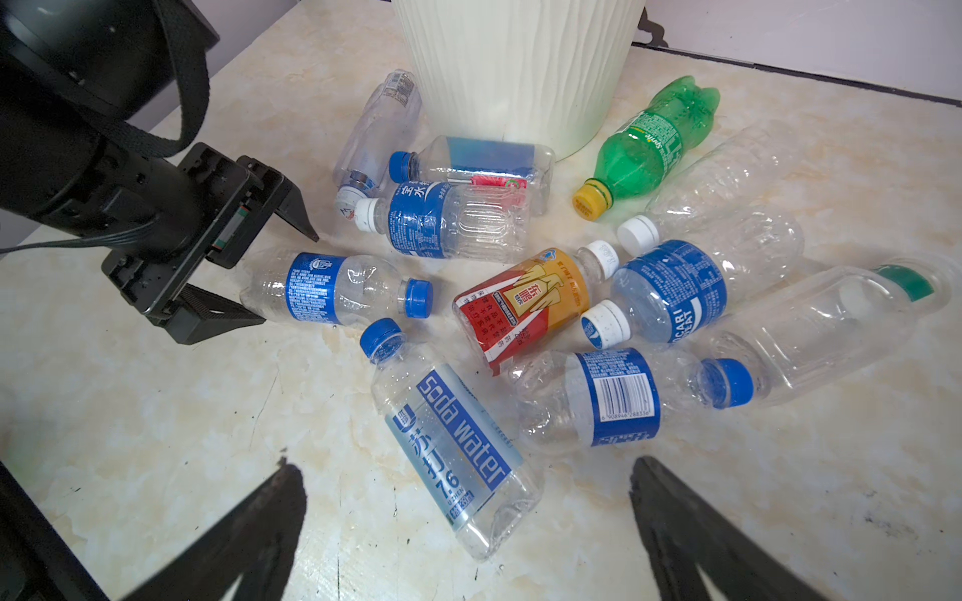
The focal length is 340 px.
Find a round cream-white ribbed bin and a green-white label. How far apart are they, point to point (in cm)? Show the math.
Round cream-white ribbed bin: at (519, 65), depth ≈ 26.6 cm
Green-white label: at (653, 128), depth ≈ 29.5 cm
Gap in the image plane ≈ 12.6 cm
Depth gap = 29.5 − 26.6 = 2.9 cm
Distance = √(gap in the image plane² + depth gap²) = √(12.6² + 2.9²) = 12.9 cm
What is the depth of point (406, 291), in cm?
28.4
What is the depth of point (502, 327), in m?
0.234
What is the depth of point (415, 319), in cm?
30.7
